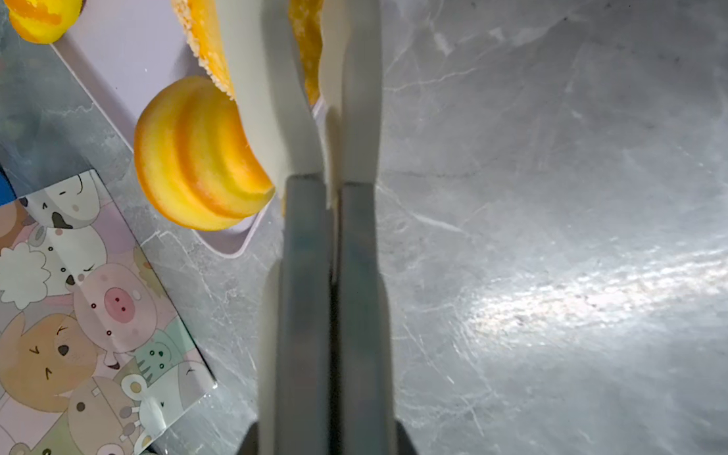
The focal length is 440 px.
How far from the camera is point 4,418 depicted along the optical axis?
279 millimetres

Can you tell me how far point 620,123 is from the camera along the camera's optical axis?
0.131m

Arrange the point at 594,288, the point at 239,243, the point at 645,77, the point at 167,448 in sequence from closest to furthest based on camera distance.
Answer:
the point at 645,77 → the point at 594,288 → the point at 239,243 → the point at 167,448

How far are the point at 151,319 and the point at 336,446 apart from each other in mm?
348

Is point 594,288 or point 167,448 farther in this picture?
point 167,448

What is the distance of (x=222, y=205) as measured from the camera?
0.189m

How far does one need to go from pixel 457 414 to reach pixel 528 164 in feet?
0.411

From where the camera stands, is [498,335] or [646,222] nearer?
[646,222]

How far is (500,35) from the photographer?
0.138m

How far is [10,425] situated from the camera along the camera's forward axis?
280 millimetres

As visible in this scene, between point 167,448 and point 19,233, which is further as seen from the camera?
point 167,448

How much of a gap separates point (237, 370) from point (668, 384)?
285mm

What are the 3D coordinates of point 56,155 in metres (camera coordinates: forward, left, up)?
(0.410, 0.306, 0.068)

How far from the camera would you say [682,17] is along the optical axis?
11.3 cm

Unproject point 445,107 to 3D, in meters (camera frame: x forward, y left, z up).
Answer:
(0.158, -0.029, 0.041)

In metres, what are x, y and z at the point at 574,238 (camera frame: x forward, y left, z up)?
(0.154, -0.068, -0.003)

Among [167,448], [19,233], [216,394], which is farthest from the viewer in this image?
[167,448]

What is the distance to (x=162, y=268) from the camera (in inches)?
14.26

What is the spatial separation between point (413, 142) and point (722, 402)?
0.403 ft

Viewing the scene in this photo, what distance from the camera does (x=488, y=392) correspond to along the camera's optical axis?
0.205m

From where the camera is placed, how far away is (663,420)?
6.45 inches

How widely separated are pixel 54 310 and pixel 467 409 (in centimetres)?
29.3
